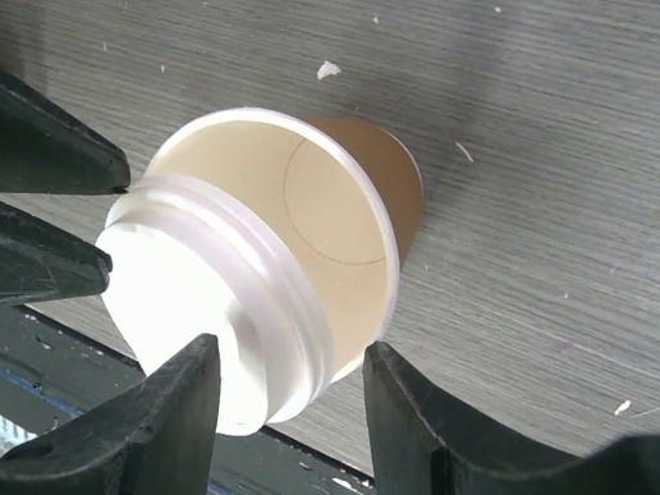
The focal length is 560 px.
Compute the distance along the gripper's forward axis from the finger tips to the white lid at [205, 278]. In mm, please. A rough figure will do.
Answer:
13 millimeters
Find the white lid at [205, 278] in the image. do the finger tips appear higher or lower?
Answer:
lower
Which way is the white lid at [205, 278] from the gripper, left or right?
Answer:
left
